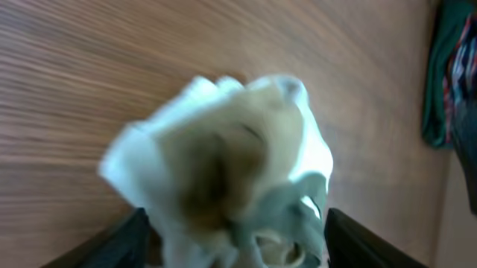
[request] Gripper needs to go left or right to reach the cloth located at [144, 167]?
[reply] left
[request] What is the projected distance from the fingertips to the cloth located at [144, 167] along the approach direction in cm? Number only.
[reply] 3.1
